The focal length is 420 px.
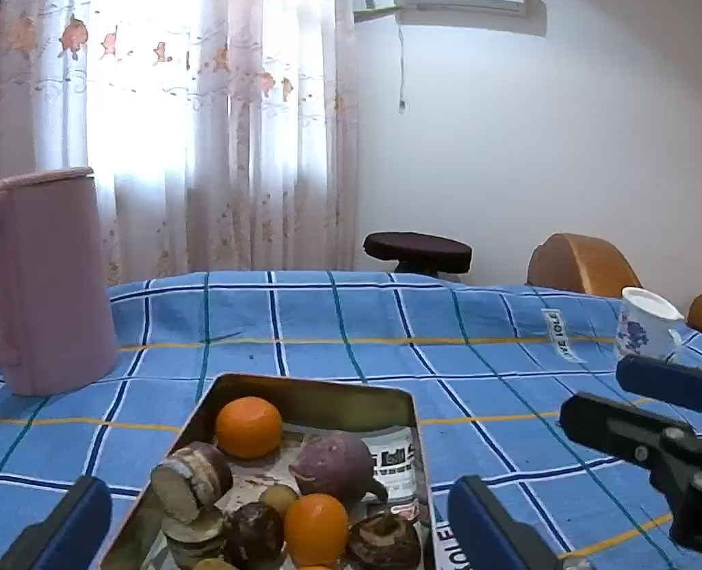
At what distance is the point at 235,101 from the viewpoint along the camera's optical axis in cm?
143.9

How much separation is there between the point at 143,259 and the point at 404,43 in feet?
7.265

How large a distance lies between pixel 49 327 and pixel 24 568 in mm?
337

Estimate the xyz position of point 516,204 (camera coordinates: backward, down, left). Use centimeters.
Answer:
(-247.6, -53.6, -104.8)

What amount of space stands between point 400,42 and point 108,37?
203.6cm

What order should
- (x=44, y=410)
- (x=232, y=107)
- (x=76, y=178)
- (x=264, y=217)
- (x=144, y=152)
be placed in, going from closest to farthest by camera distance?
(x=44, y=410) → (x=76, y=178) → (x=144, y=152) → (x=232, y=107) → (x=264, y=217)

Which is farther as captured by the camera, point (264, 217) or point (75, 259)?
point (264, 217)

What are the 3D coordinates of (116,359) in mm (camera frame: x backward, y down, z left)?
(-387, 73, 246)

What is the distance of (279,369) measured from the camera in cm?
40.7

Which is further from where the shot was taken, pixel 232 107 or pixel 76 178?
pixel 232 107

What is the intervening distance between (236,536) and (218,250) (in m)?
1.384

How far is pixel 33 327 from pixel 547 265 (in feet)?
6.392

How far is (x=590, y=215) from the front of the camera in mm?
2325

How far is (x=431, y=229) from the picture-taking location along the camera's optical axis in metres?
2.671

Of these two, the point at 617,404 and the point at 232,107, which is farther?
the point at 232,107

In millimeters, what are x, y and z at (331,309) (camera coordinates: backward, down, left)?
(-496, 29, 23)

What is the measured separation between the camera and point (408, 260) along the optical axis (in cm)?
223.5

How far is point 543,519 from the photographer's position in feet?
0.761

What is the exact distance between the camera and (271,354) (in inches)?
17.10

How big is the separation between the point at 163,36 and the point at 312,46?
3.555 ft

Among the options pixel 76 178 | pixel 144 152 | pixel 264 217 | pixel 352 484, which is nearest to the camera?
pixel 352 484

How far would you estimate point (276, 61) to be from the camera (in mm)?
1699

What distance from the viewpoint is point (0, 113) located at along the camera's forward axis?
648 millimetres
